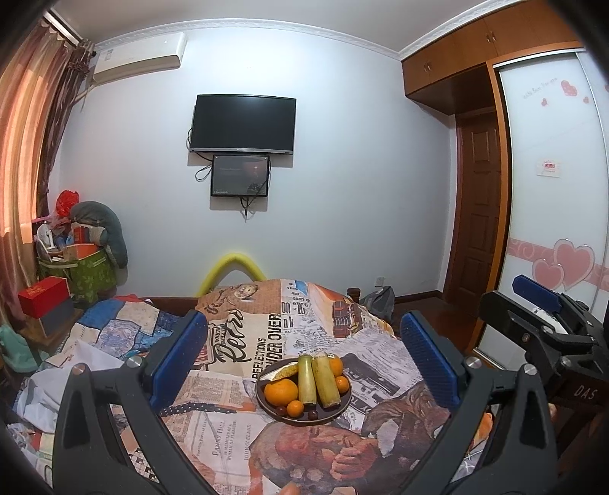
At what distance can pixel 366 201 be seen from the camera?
1.847m

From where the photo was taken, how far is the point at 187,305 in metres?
0.990

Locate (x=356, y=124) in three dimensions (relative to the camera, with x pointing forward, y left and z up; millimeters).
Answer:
(1688, -409, 981)

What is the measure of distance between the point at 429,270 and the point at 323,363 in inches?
87.65

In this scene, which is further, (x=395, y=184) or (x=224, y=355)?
(x=395, y=184)

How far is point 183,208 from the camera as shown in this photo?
4.847 ft

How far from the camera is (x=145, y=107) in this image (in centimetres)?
122.4

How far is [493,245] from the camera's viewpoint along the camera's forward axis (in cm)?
158.9

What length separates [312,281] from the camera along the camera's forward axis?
1858 millimetres

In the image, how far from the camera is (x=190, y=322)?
0.100m

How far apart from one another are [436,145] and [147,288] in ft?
9.547

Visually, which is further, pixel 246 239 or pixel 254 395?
pixel 246 239

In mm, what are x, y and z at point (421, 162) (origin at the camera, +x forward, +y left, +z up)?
(1926, -1093, 786)

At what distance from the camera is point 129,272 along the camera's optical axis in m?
1.425

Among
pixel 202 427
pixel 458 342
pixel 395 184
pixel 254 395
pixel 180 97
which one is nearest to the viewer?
pixel 202 427

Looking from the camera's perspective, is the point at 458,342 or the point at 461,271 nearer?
the point at 458,342

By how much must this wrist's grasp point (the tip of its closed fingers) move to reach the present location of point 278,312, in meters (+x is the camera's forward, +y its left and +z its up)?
(0.644, 0.091, -0.193)

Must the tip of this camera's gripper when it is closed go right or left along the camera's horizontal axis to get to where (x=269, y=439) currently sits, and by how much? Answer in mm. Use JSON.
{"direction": "left", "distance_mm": 59}

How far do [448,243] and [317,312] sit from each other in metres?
2.024

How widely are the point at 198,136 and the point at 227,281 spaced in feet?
3.491

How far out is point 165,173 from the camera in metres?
1.390

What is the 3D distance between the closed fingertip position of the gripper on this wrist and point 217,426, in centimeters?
35.0

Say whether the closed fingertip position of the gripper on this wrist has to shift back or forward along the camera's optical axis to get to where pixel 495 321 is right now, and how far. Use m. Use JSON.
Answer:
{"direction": "back", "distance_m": 0.033}

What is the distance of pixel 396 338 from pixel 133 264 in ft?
5.836

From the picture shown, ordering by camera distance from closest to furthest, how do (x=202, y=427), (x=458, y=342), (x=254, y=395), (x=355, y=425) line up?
(x=202, y=427)
(x=355, y=425)
(x=254, y=395)
(x=458, y=342)

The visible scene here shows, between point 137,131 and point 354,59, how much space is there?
6.184 ft

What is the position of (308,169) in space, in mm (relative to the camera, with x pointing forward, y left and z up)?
(1669, -22, 560)
